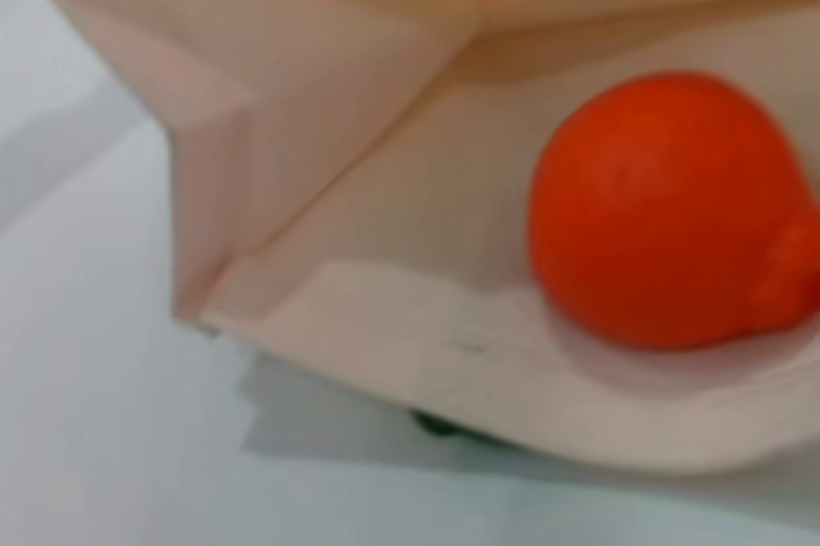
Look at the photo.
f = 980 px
Q1. For the orange @ (678, 214), is its width over 20 cm? Format: JSON
A1. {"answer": false}

Q2. Please tell me whether the bag @ (307, 98) or the orange @ (678, 214) is farther from the camera. Format: JSON
A2. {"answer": "bag"}

